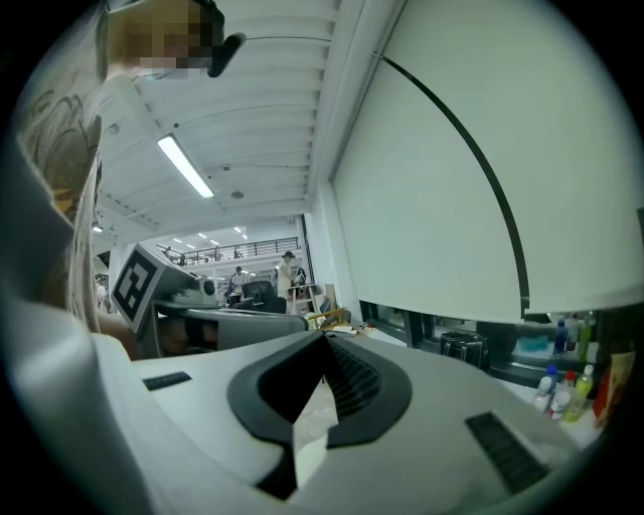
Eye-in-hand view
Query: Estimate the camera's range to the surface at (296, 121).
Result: approximately 1.69 meters
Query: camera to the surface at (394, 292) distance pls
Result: approximately 1.11 meters
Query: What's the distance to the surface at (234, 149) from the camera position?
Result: approximately 1.95 meters
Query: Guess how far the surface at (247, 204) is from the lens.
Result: approximately 3.29 meters
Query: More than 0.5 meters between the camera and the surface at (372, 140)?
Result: yes
